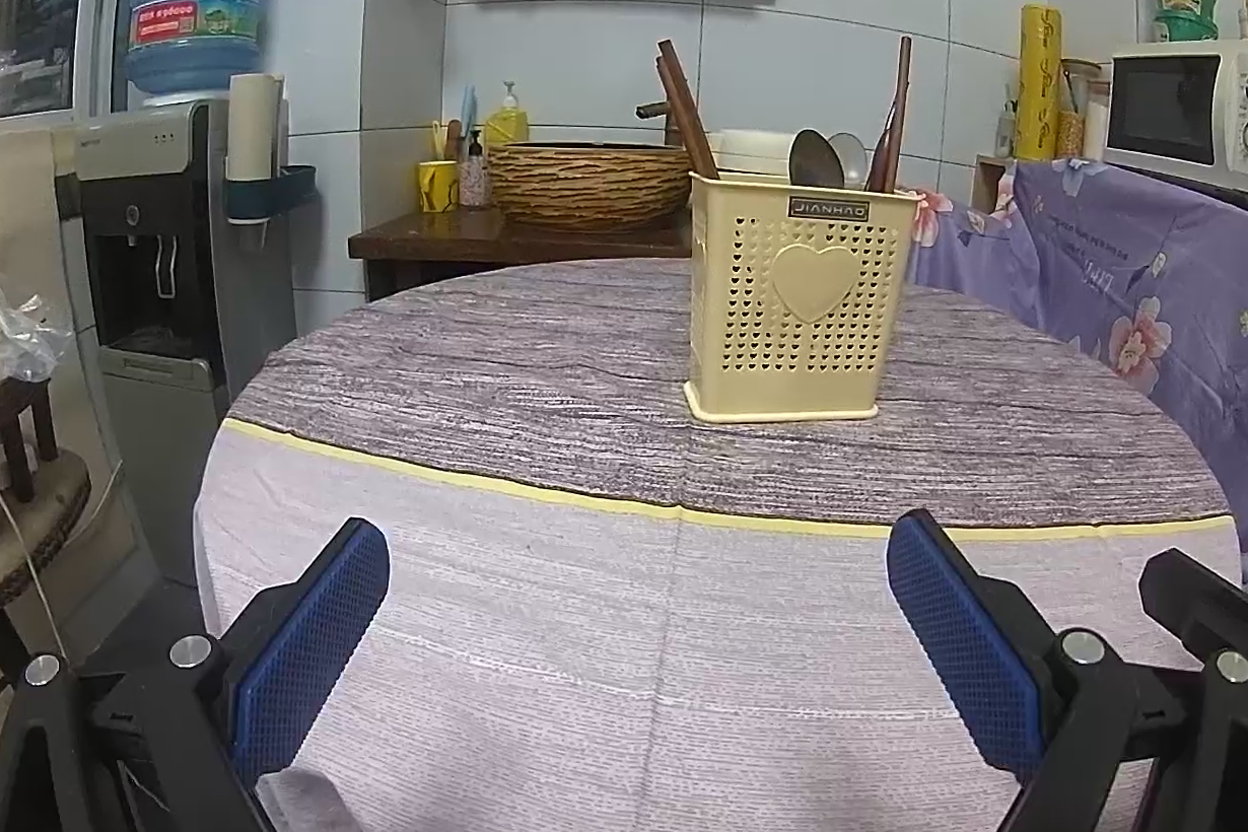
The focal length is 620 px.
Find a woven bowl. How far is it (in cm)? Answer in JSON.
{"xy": [565, 184], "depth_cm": 96.4}
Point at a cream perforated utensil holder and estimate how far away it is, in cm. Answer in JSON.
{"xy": [796, 271], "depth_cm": 36.6}
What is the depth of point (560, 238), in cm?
97.9
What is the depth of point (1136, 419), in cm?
39.5
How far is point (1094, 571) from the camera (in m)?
0.239
